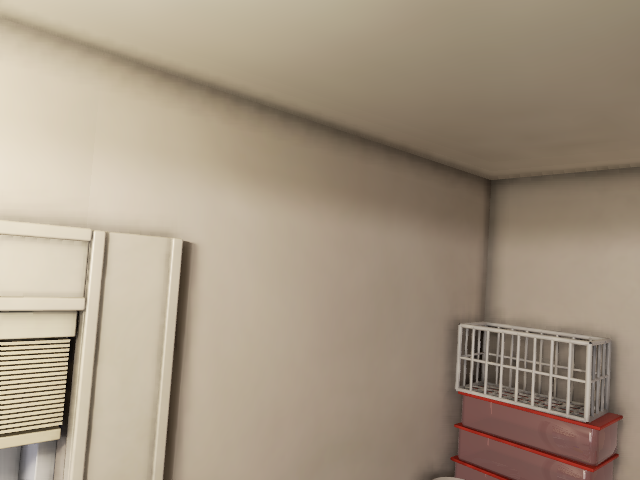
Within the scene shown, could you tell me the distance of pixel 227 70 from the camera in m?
0.58

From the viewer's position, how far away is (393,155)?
89.5cm

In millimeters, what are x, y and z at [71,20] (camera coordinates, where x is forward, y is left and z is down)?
(485, 244, -215)

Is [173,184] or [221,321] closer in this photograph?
[173,184]

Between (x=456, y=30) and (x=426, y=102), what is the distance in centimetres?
19.6

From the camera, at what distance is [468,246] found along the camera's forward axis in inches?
41.89

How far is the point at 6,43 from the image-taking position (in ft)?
1.62

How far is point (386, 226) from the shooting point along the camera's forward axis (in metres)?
0.88

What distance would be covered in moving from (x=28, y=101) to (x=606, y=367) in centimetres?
99.0

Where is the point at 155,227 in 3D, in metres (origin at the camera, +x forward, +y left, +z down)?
(0.597, 0.199, -0.015)

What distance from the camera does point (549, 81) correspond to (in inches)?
21.74

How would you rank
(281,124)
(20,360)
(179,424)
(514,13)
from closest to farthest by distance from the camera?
(514,13), (20,360), (179,424), (281,124)

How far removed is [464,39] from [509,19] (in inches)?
1.94

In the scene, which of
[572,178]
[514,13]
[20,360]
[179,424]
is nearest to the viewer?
[514,13]

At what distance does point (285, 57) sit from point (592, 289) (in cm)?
75.5

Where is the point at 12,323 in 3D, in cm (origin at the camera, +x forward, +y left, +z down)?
(48.8, 30.3, 8.2)

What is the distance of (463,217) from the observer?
1.05 meters

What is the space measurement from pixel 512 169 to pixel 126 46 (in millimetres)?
764

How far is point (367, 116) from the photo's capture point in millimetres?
723

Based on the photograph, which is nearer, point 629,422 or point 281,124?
point 281,124

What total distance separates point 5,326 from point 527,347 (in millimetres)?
914

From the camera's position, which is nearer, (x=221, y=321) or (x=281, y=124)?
(x=221, y=321)

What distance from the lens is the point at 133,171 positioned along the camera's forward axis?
0.58m
